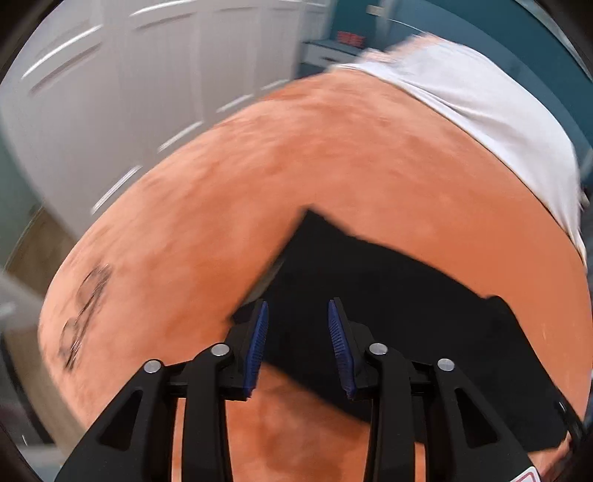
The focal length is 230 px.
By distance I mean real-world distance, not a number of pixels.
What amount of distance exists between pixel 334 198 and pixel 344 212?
26 mm

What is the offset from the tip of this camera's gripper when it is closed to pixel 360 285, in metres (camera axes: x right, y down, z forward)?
(0.063, 0.002, 0.095)

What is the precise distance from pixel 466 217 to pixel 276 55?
1386mm

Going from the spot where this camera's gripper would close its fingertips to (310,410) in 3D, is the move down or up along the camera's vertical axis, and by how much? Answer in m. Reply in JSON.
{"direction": "down", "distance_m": 0.115}

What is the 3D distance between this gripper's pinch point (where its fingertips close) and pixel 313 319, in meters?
0.081

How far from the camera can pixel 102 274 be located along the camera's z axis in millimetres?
197

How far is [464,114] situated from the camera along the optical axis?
0.605 meters

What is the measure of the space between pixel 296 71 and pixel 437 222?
1592 mm

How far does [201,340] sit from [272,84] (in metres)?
1.531

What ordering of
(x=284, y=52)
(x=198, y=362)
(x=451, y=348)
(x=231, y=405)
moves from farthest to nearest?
(x=284, y=52)
(x=451, y=348)
(x=231, y=405)
(x=198, y=362)

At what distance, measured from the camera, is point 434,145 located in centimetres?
46.4

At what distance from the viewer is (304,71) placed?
1.278m

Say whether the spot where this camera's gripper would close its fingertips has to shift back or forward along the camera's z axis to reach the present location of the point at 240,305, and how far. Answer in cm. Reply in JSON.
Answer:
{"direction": "forward", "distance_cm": 8.3}

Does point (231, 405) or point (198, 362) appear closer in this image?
point (198, 362)

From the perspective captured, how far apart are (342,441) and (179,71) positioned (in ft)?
3.697

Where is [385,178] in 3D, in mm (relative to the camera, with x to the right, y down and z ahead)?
(146, -118, 351)

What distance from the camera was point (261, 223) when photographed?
0.265 metres

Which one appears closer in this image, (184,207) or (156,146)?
(184,207)

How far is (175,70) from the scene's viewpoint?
597 millimetres

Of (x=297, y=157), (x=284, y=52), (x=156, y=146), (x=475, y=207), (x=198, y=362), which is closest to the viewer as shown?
(x=198, y=362)

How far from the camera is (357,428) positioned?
0.168 m

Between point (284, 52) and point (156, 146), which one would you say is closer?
point (156, 146)

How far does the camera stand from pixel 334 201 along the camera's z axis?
302 mm

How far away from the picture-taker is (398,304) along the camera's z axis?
0.225 meters

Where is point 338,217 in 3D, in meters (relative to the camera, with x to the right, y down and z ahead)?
(0.053, -0.040, 0.291)

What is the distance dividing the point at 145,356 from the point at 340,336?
195mm

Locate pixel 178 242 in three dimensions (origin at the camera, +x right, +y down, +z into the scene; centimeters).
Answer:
(-13.4, -0.7, 23.4)
